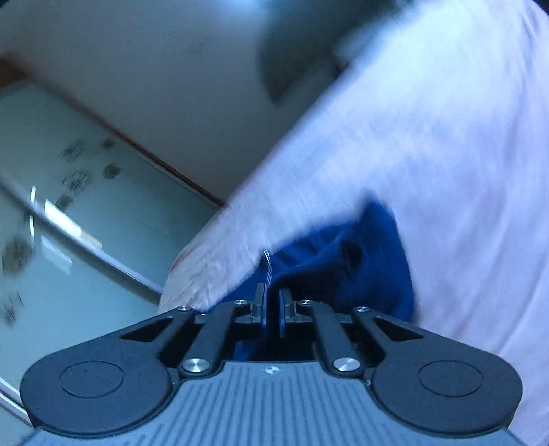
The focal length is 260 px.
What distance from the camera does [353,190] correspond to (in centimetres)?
27.3

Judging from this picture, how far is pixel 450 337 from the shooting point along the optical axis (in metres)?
0.109

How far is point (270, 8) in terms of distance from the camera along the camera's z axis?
92.7cm

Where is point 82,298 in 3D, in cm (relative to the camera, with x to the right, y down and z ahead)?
(-74.2, 27.1, 77.0)

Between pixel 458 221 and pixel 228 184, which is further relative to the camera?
pixel 228 184

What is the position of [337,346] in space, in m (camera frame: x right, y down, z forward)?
(0.018, 0.032, 0.064)

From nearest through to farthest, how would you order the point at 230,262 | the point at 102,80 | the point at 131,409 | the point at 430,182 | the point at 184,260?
the point at 131,409, the point at 430,182, the point at 230,262, the point at 184,260, the point at 102,80

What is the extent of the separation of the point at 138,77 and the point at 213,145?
0.651 meters

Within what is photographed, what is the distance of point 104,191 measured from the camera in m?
1.095

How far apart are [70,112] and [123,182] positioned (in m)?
0.705

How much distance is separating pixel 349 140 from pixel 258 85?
108.1cm

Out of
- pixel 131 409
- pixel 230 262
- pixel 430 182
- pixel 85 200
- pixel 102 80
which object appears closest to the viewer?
pixel 131 409

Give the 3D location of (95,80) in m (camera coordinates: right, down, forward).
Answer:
(-1.122, -0.940, 1.124)

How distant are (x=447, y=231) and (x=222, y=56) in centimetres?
137.7

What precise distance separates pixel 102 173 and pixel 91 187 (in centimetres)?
13.5

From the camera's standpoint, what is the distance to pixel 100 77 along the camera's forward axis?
3.668 feet

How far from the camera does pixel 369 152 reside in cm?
28.5

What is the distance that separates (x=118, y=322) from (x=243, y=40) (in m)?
1.428

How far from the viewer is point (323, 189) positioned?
0.328m

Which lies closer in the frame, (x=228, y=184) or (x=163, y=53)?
(x=163, y=53)

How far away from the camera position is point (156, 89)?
1.214 metres

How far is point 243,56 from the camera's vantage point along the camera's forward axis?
110.5 cm

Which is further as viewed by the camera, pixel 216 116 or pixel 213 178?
pixel 213 178
